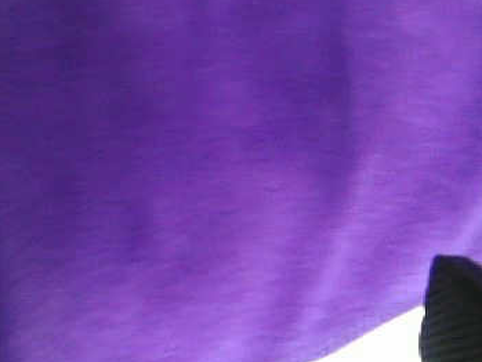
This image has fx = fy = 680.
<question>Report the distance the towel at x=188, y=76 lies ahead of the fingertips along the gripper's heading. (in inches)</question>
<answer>0.6 inches</answer>
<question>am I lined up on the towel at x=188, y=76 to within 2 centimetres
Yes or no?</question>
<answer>no</answer>
